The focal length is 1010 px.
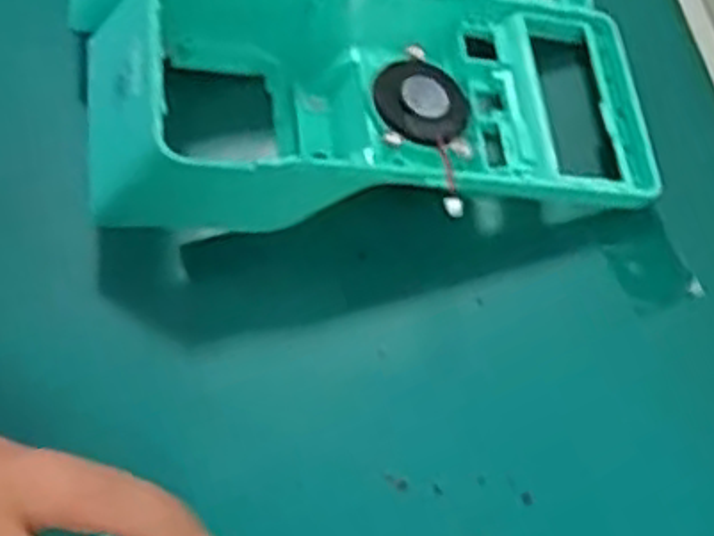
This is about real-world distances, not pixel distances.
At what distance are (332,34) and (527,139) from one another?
0.262 ft

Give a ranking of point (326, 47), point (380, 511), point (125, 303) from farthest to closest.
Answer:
point (326, 47) > point (125, 303) > point (380, 511)

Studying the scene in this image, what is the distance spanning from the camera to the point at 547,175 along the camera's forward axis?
33.4 centimetres

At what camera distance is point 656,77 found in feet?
1.239

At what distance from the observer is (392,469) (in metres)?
0.307

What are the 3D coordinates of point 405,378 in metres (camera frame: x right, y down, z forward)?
(0.016, 0.036, 0.324)

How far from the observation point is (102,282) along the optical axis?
0.333 metres

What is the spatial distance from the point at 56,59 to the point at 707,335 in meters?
0.261

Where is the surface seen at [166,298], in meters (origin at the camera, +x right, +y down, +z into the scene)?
(-0.063, 0.010, 0.332)

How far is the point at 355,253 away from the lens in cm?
34.6

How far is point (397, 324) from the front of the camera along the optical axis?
33.3 centimetres

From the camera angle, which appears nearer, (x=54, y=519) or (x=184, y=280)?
(x=54, y=519)

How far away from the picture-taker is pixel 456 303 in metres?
0.335

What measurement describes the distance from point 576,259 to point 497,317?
36 mm

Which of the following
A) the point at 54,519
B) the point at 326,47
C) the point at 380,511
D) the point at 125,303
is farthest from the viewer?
the point at 326,47

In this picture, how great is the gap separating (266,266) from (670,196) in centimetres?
14.2

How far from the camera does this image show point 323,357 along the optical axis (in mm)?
328

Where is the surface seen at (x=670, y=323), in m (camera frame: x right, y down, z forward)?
(0.103, 0.018, 0.332)

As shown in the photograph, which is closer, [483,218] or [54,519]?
[54,519]

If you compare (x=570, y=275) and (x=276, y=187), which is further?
(x=570, y=275)

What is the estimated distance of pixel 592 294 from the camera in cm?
33.8

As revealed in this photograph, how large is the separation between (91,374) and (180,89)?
0.110 meters

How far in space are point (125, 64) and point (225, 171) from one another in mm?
52
